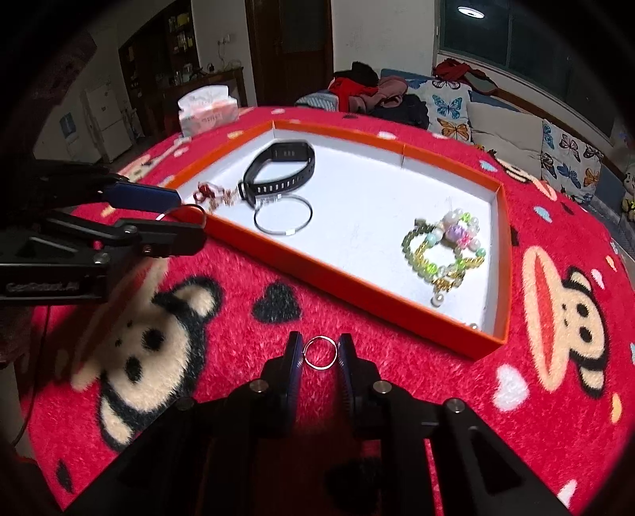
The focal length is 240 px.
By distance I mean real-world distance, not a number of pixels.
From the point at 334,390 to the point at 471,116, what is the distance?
1744mm

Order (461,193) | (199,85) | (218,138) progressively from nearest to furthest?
(461,193), (218,138), (199,85)

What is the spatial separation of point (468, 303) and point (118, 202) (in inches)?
9.77

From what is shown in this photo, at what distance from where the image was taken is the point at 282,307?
15.0 centimetres

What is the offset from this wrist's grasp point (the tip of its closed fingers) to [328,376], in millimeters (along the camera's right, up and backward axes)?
(4, -18, 6)

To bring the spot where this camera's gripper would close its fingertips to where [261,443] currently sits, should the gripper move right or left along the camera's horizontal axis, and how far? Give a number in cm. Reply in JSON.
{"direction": "left", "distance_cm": 2.9}

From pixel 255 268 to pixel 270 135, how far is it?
22.6 cm

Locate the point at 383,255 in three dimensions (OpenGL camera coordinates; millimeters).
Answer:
(47, 13, -170)

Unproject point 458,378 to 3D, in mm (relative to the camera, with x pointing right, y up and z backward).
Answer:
(82, -61, -116)

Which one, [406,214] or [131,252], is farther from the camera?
[406,214]

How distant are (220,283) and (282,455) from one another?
0.381 feet

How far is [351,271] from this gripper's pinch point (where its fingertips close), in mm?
55

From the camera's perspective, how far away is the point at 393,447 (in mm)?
51

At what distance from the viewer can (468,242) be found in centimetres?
17.1

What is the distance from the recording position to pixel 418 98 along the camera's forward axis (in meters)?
1.09

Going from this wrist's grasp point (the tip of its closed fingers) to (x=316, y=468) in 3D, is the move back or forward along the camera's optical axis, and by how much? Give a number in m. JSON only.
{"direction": "back", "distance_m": 0.038}

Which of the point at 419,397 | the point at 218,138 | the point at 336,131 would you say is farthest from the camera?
the point at 218,138

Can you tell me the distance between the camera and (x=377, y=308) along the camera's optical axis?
134 millimetres

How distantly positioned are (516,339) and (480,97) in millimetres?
1757

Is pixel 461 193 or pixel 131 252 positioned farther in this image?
pixel 461 193

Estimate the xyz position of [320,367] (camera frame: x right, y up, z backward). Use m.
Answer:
(0.001, -0.051, -0.126)

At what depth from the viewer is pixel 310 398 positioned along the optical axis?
11.5 cm

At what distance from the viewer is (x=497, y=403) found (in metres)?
0.10

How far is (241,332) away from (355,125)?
36.8 cm

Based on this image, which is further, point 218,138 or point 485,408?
point 218,138

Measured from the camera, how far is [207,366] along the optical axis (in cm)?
12.3

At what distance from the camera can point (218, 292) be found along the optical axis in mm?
155
